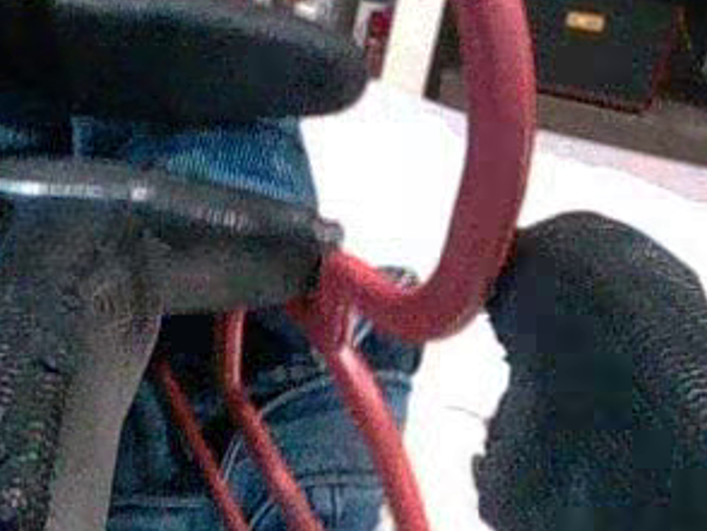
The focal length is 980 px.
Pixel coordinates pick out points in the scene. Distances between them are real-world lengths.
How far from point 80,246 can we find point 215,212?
1.73 inches

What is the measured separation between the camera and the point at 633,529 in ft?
0.24

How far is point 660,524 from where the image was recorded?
7.1 cm

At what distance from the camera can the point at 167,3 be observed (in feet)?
0.54

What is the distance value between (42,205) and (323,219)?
41 mm

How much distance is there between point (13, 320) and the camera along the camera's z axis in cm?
7.3

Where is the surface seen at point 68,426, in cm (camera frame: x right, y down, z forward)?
(-2.0, 1.1, 6.9)

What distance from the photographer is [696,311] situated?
79mm

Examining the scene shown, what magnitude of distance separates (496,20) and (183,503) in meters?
0.18

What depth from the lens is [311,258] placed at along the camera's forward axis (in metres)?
0.14

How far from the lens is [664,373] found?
74mm

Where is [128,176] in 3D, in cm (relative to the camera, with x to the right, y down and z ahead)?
(-3.2, -1.3, 13.4)

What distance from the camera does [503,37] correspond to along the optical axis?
8.4 centimetres

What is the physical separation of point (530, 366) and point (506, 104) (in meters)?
0.02

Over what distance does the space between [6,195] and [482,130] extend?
6.8cm

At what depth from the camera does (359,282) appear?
125 mm

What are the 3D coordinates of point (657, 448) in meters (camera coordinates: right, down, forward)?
(0.021, 0.012, 0.072)
